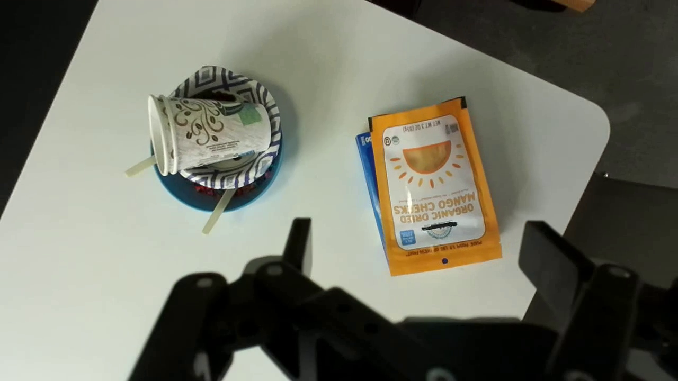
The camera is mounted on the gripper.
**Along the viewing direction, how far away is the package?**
approx. 0.49 m

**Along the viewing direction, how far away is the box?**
approx. 0.52 m

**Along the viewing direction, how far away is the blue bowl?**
approx. 0.50 m

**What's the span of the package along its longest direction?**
approx. 0.21 m

